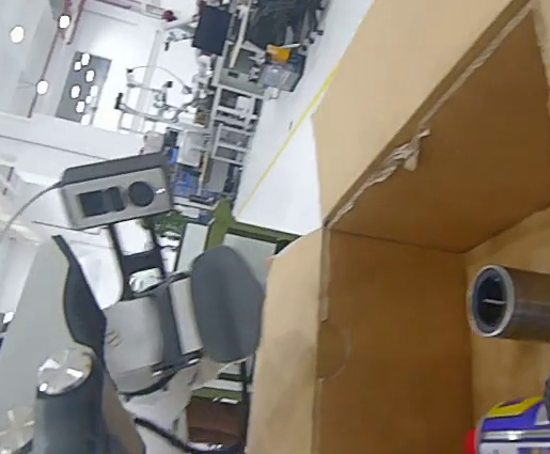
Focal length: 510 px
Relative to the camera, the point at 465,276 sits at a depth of 0.51m.
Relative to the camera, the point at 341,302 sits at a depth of 0.49m.
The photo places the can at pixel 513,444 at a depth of 0.30m.
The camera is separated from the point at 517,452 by 0.30m.
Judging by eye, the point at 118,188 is 0.33m from the camera.
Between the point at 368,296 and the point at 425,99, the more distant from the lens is the point at 368,296.
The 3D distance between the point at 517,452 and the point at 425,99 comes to 0.22m.
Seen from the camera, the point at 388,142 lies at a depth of 0.35m.
